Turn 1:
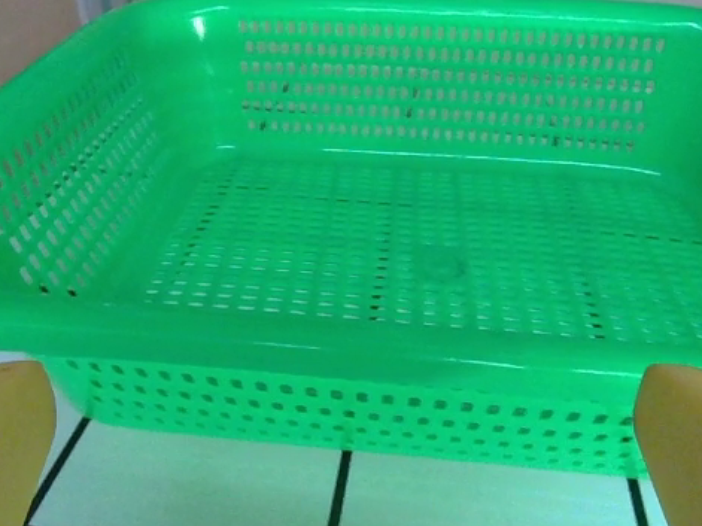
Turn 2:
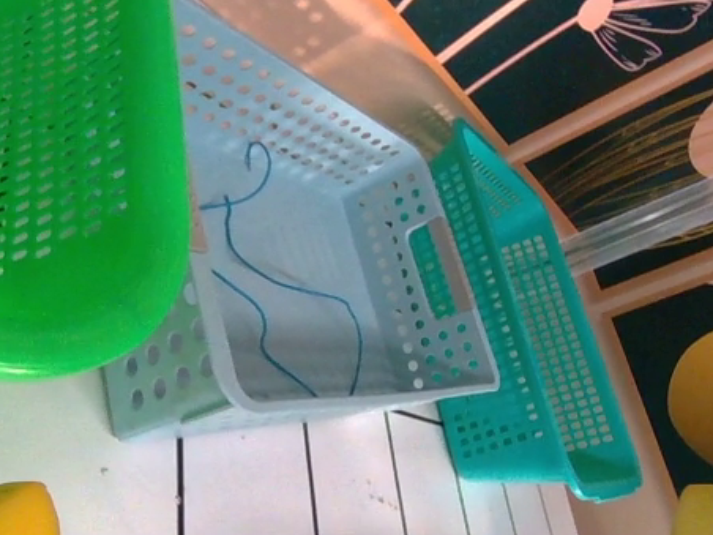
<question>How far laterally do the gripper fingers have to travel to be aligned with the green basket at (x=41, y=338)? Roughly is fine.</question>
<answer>Left by 3 inches.</answer>
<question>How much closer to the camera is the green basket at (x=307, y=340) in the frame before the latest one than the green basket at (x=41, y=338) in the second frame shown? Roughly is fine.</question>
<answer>1 inch.</answer>
